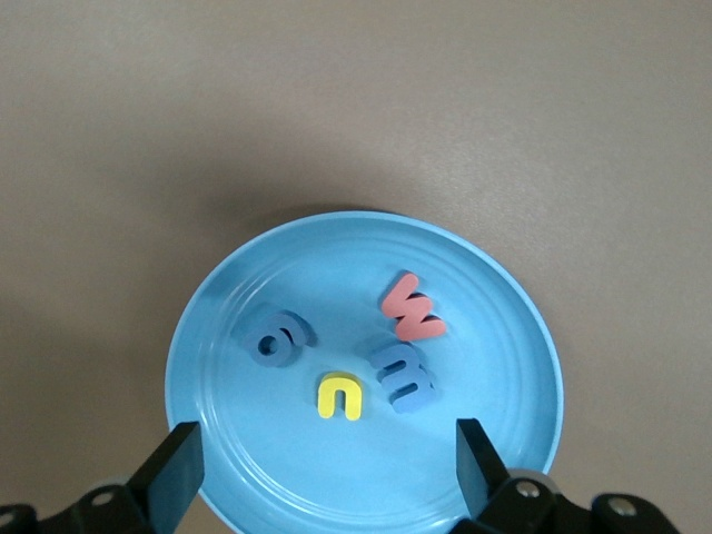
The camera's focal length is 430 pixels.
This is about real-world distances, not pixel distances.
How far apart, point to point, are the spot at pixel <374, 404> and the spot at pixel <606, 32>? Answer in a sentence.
A string stretched from the spot at pixel <374, 404> to the spot at pixel <606, 32> would measure 21.3 centimetres.

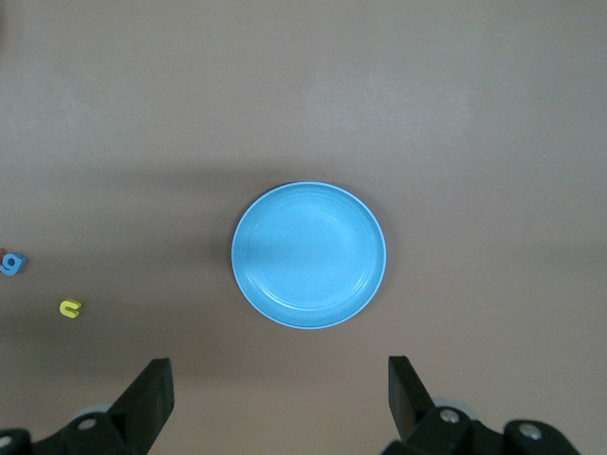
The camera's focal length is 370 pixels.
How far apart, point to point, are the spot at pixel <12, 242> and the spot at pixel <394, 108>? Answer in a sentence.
A string stretched from the spot at pixel <12, 242> to the spot at pixel <394, 108> would measure 54.0 centimetres.

